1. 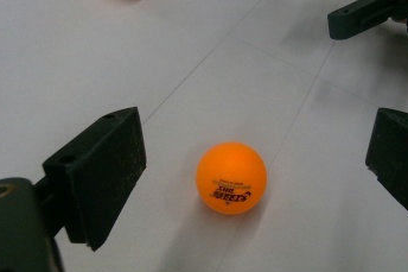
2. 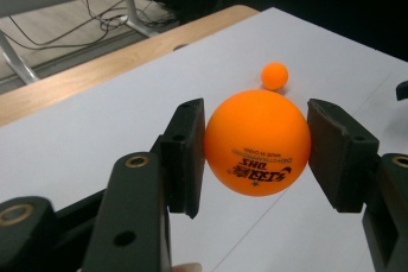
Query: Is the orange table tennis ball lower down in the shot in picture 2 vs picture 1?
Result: No
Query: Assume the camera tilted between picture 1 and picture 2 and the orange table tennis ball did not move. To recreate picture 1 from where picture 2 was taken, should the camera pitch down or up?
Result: Up
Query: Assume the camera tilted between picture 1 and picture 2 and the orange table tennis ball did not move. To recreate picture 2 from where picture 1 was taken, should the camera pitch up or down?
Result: Down
